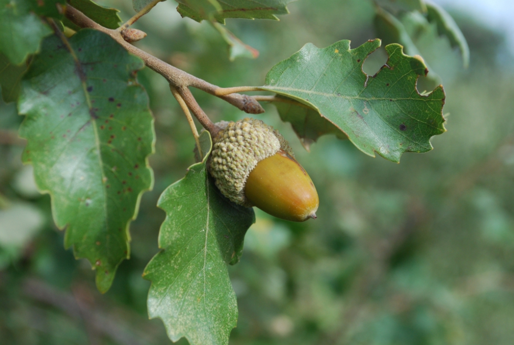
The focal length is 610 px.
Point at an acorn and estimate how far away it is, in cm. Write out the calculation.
Location: (261, 170)
Edge pixels: (217, 124), (314, 218)
Apparent span = √((314 - 217)² + (218 - 124)²) = 135 px
Actual span ≈ 2.9 cm
Depth = focal length · actual span / apparent span = 610 · 2.9 / 135 = 13.1 cm
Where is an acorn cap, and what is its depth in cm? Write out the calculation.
Location: (242, 154)
Edge pixels: (219, 189), (263, 123)
Apparent span = √((263 - 219)² + (189 - 123)²) = 79 px
Actual span ≈ 1.7 cm
Depth = focal length · actual span / apparent span = 610 · 1.7 / 79 = 13.1 cm
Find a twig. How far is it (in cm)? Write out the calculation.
Location: (170, 72)
Edge pixels: (61, 8), (258, 113)
Apparent span = √((258 - 61)² + (113 - 8)²) = 223 px
Actual span ≈ 4.6 cm
Depth = focal length · actual span / apparent span = 610 · 4.6 / 223 = 12.6 cm
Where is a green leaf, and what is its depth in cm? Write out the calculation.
Location: (89, 142)
Edge pixels: (74, 35), (106, 289)
Apparent span = √((106 - 74)² + (289 - 35)²) = 256 px
Actual span ≈ 4.8 cm
Depth = focal length · actual span / apparent span = 610 · 4.8 / 256 = 11.4 cm
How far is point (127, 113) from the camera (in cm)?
11.3
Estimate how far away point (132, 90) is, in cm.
11.3
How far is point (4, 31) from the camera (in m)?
0.106
